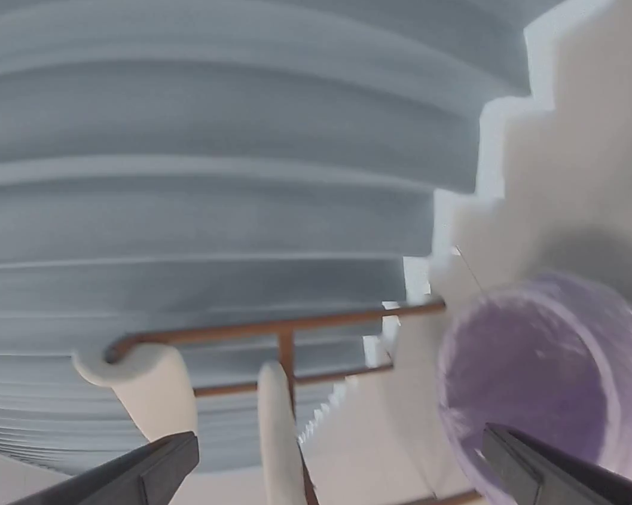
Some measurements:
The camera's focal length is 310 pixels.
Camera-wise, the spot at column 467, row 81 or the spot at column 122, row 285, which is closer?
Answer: spot at column 467, row 81
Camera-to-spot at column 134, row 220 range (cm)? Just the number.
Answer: 50.7
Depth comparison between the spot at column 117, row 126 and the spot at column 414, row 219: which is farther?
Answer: spot at column 414, row 219
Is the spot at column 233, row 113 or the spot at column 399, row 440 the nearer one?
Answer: spot at column 233, row 113
